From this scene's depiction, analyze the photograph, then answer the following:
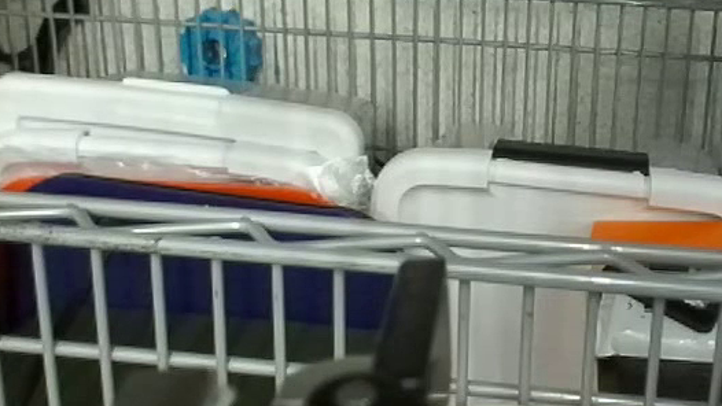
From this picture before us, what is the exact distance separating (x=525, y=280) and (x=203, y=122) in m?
0.503

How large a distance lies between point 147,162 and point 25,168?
0.296 feet

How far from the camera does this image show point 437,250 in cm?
31.9

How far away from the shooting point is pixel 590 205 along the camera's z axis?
707mm

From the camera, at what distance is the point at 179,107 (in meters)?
0.776

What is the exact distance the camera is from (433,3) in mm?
939

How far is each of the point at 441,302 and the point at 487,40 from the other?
814mm

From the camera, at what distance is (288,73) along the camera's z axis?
1.010 metres

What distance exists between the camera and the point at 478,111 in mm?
954

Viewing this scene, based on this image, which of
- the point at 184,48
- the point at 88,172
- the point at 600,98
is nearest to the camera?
the point at 88,172

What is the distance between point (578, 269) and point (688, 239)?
38.7cm

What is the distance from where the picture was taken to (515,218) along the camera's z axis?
724 mm

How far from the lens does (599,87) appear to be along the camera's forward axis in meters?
0.913

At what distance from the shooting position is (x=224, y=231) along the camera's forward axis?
34.1cm

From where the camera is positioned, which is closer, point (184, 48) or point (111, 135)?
point (111, 135)

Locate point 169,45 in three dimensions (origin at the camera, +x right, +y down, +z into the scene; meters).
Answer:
(-0.186, -0.157, 1.056)

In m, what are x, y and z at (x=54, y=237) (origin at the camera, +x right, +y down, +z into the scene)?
(-0.094, 0.011, 0.338)

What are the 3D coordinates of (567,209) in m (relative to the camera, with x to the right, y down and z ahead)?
(0.148, 0.005, 0.712)

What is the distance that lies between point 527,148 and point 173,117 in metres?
0.261

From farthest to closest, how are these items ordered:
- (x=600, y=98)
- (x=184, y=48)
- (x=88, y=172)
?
(x=184, y=48) → (x=600, y=98) → (x=88, y=172)

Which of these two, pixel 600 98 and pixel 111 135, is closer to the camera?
pixel 111 135

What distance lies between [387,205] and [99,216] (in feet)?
1.315
